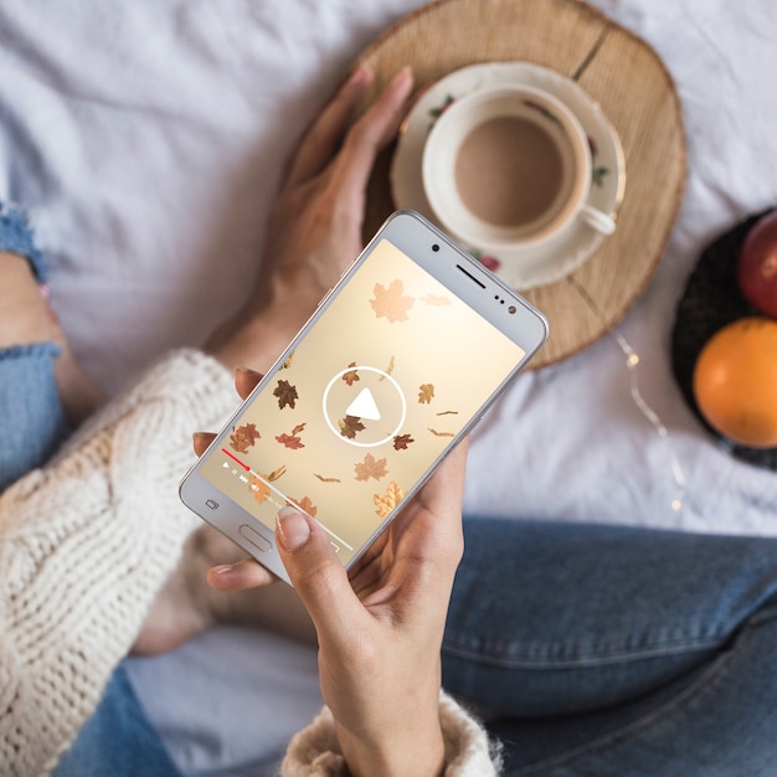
Query: Where along the depth axis is the ceramic coffee cup, counting from the camera?
(A) 105.2 inches
(B) 26.2 inches
(C) 52.5 inches
Result: B
Query: Let me check the distance from the ceramic coffee cup near (509, 170) to the point at (377, 183).
(A) 3.1 inches
(B) 1.6 inches
Result: A
Query: Need to know the nearer one: the saucer or the smartphone near (366, 395).
(A) the saucer
(B) the smartphone
Result: B
Query: How much distance separates the camera from the knitted sleeve cuff near (454, 731)?
(A) 84.3 inches
(B) 44.1 inches
(C) 23.1 inches
Result: C
Query: Where along the depth axis is the point at (96, 41), counting from the camera?
(A) 27.5 inches
(B) 14.7 inches
(C) 7.9 inches
Result: A
Query: Is the point at (377, 183) nearer to the point the photo was taken from than the point at (444, 499)?
(A) No
(B) Yes
Result: A
